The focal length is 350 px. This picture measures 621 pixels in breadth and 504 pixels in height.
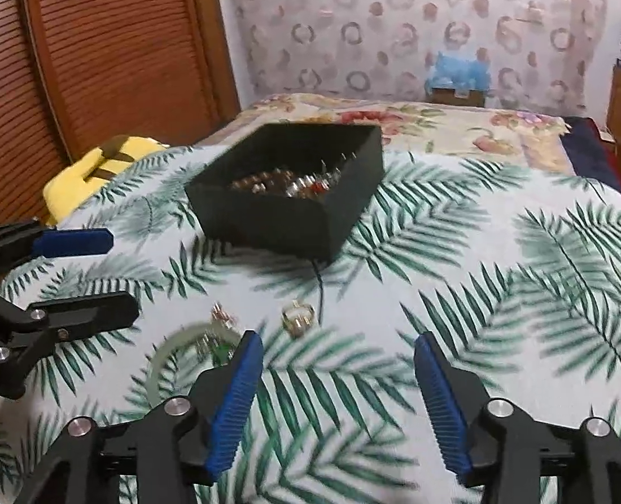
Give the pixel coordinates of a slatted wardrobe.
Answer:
[85,14]

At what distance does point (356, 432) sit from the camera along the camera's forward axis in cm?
15.5

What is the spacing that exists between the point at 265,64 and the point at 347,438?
8.024ft

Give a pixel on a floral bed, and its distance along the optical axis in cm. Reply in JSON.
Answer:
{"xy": [453, 120], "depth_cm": 113.7}

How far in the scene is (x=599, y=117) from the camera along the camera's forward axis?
4.773 ft

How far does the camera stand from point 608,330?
0.156 m

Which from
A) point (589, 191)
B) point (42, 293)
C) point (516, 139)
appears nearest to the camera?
point (589, 191)

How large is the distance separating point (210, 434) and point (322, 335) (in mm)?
142

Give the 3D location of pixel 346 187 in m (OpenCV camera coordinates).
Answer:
(0.025, -0.046, 0.244)

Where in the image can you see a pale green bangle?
(168, 346)

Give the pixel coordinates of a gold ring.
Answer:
(297, 314)

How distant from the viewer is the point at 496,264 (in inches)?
8.64

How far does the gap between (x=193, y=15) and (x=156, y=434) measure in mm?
1520

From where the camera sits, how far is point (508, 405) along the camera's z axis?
67mm

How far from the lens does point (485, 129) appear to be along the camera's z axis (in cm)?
106.1

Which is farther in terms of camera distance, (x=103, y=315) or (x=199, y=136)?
(x=199, y=136)

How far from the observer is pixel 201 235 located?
310mm

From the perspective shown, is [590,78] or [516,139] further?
[590,78]

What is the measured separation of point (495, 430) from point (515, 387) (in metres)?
0.116

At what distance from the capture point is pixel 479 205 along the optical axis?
0.274 m

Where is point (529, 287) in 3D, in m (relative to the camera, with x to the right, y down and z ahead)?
(0.145, 0.024, 0.198)

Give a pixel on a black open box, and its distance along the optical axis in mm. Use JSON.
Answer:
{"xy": [283, 206], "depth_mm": 231}
